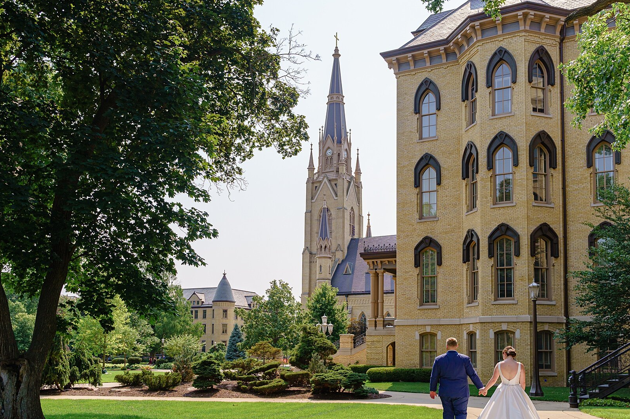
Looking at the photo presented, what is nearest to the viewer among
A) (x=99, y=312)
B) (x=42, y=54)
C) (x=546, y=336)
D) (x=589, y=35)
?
(x=42, y=54)

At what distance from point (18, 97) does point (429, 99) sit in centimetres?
2198

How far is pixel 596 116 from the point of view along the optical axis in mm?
28171

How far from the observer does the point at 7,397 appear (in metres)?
11.7

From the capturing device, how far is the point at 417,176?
31.4 metres

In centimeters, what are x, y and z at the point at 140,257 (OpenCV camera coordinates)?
(-375, 105, 1316)

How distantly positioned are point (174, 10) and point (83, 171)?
4915 millimetres

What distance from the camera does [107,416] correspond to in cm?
1450

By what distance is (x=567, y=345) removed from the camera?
24770mm

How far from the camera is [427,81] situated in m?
31.8

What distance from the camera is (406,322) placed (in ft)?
101

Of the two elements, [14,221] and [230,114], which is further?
[230,114]

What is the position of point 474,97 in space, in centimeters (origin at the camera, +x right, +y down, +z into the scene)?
(744, -526, 2936)

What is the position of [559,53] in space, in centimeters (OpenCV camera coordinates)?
(1088, -698, 2821)

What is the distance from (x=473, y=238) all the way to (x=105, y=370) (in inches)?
1219

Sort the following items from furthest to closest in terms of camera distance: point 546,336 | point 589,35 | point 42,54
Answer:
1. point 546,336
2. point 589,35
3. point 42,54

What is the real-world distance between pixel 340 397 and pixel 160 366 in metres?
41.1

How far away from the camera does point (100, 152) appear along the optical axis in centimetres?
1198

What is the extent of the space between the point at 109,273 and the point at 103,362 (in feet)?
100

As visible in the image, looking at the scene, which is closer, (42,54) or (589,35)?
(42,54)

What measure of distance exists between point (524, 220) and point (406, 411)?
14.0 metres

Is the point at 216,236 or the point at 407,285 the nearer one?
the point at 216,236

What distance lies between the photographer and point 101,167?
11146 millimetres
